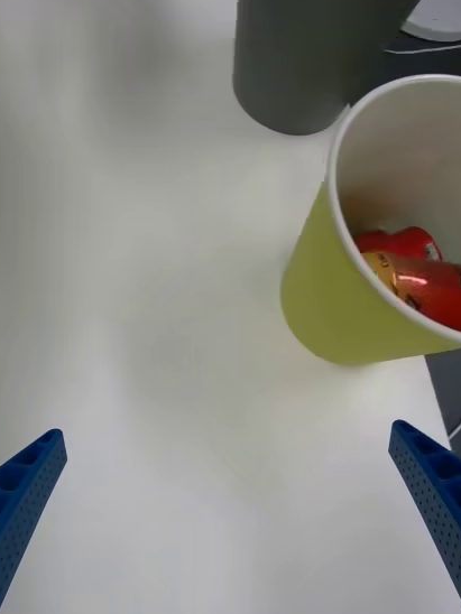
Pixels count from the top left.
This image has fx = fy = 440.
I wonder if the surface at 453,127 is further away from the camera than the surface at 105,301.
no
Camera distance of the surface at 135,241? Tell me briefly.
The camera is 510 mm from the surface at 135,241.
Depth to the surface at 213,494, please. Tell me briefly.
I'd say 437 mm.
